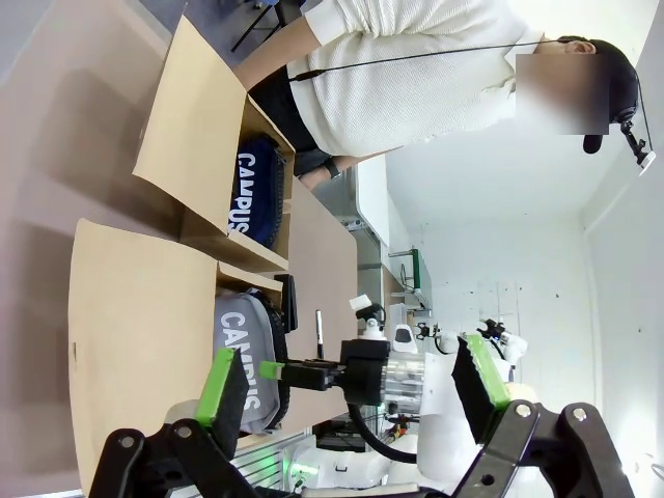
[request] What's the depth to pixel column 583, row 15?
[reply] 158.4 cm
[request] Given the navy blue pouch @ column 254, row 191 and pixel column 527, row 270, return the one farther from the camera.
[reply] Pixel column 527, row 270
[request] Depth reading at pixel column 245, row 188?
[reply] 60.1 cm
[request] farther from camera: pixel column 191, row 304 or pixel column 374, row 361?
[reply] Pixel column 374, row 361
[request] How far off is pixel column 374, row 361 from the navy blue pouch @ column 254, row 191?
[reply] 33.0 cm
